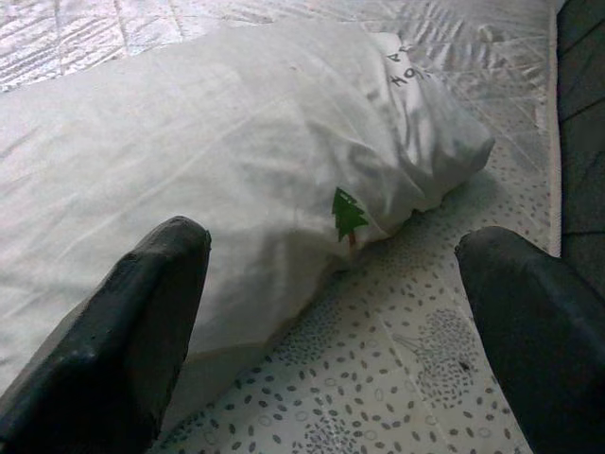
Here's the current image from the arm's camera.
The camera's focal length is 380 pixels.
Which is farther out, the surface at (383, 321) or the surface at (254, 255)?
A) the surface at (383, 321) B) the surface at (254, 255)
A) the surface at (383, 321)
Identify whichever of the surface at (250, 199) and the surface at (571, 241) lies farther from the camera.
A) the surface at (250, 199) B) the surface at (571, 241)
B) the surface at (571, 241)
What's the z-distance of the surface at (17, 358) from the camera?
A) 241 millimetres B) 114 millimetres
A) 241 millimetres
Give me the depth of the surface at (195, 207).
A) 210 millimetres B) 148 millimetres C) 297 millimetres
C) 297 millimetres
